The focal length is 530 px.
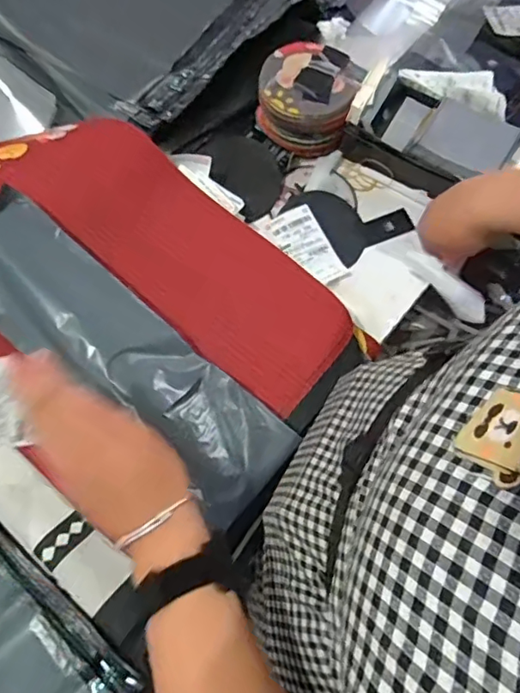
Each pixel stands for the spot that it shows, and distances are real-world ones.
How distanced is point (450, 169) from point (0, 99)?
720 mm

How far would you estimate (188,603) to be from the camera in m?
0.363

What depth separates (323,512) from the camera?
41.6 cm

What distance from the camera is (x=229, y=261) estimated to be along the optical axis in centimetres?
67.4

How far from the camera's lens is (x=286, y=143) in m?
0.835

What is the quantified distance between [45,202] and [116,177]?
98 mm

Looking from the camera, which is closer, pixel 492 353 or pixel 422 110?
pixel 492 353

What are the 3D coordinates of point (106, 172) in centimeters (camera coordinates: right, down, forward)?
(-20.6, -23.3, 69.3)

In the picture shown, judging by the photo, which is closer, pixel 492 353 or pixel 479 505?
pixel 479 505

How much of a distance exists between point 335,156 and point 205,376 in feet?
1.544

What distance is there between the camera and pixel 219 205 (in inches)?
27.99

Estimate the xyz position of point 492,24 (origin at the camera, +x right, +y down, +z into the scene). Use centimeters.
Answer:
(40.3, -56.2, 93.1)

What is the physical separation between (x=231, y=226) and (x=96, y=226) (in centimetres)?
17.4

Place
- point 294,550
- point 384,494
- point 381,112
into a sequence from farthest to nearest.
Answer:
point 381,112 > point 294,550 > point 384,494

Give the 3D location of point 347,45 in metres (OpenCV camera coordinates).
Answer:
(0.147, -0.516, 0.900)

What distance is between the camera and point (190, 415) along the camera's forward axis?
0.569m

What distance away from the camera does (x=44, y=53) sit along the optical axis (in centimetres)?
84.3

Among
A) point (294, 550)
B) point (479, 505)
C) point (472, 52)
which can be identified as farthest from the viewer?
point (472, 52)

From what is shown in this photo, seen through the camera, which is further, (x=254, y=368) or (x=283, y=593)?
(x=254, y=368)

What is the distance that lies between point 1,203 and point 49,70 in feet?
1.131

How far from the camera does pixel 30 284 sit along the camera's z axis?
0.585 meters

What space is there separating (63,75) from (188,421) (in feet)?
2.060

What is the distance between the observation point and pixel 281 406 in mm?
613
